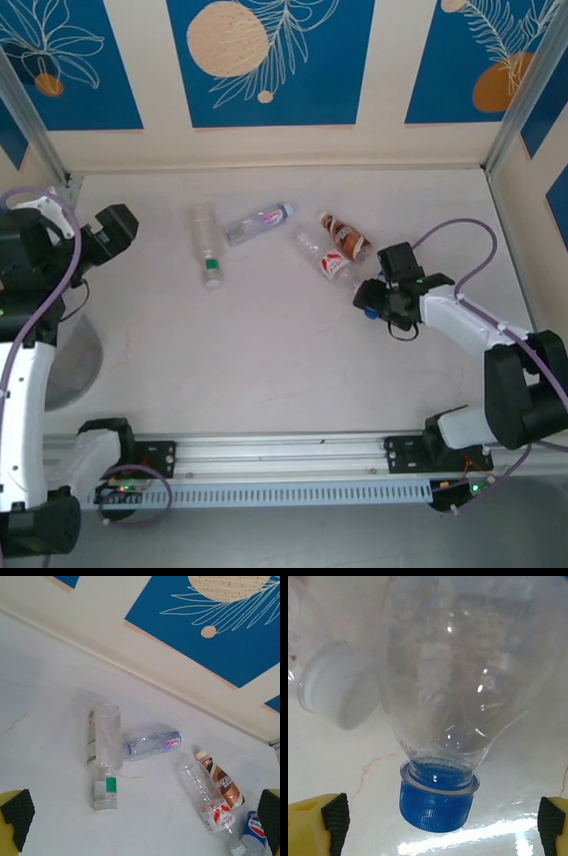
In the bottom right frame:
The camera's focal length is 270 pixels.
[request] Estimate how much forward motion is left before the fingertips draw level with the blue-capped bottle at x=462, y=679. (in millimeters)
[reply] ~10 millimeters
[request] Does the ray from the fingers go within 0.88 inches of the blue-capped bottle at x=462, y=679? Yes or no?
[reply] no
